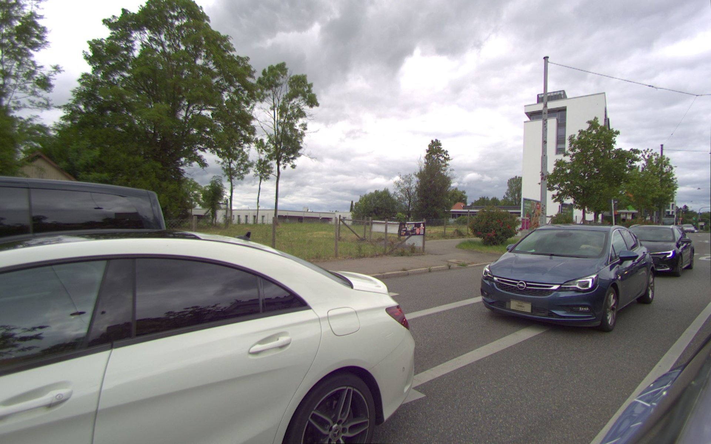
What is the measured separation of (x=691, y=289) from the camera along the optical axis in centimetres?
795

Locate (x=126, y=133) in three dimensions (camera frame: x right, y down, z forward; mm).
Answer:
(-14728, -5308, 24085)

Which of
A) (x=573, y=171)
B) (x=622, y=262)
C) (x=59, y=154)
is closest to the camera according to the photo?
(x=622, y=262)

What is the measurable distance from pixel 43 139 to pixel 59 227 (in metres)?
25.0

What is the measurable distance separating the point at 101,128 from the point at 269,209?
39.3 meters

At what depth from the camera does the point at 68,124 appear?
18766 millimetres

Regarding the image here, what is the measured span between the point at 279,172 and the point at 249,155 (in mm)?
7834

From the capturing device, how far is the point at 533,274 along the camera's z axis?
16.9 ft

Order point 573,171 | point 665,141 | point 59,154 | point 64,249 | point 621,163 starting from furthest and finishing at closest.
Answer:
point 665,141 > point 573,171 > point 621,163 > point 59,154 > point 64,249

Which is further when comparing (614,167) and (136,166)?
(614,167)

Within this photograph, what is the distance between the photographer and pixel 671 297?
7129mm

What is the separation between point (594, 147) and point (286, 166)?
23.9m

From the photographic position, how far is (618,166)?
24.9 meters

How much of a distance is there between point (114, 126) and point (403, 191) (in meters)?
45.4

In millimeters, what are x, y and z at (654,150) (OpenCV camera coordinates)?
(37288, -7955, 45118)

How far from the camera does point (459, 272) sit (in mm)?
10452

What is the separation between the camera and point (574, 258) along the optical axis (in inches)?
208

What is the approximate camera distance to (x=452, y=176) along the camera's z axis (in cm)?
5817

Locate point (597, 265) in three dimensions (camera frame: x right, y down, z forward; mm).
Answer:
(3435, 645, 5116)

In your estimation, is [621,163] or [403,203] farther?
[403,203]

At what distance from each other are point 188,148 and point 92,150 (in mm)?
7298

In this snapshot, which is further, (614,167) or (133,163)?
(614,167)

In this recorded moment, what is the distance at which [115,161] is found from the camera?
20659 millimetres
